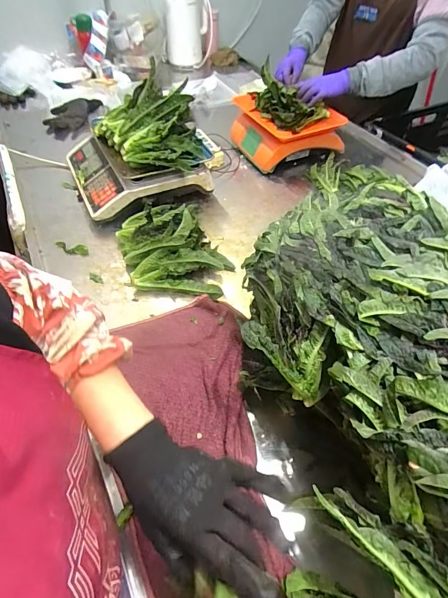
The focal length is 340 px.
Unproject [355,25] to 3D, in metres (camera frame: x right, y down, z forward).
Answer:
(0.394, -0.817, 1.017)

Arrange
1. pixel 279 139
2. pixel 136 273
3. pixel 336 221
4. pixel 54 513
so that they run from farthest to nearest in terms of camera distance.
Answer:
pixel 279 139 > pixel 136 273 > pixel 336 221 > pixel 54 513

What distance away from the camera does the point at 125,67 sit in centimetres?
133.6

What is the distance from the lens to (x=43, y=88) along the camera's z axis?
1239 millimetres

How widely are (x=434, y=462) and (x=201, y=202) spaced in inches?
30.11

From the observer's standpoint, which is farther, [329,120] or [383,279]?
[329,120]

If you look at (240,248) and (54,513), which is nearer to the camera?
(54,513)

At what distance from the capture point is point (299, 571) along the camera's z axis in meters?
0.409

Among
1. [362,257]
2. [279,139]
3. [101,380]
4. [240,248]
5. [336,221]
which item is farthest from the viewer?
[279,139]

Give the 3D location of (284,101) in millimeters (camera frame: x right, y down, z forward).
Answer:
(165, -540, 933)

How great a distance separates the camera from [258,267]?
0.516 meters

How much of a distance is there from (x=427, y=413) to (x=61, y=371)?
13.57 inches

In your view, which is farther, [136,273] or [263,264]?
[136,273]

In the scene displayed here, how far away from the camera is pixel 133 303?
690 mm

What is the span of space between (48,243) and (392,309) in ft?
2.405

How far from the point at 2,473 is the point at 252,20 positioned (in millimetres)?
1999

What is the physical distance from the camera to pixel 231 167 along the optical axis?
101.4 cm

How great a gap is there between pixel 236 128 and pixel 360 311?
2.926 feet

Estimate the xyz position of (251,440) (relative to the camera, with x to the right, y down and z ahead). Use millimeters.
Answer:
(42, 213, 516)

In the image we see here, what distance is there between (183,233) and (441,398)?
53.3 centimetres

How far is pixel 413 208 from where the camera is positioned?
1.404 ft

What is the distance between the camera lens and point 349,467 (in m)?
0.462

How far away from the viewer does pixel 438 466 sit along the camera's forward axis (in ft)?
0.918
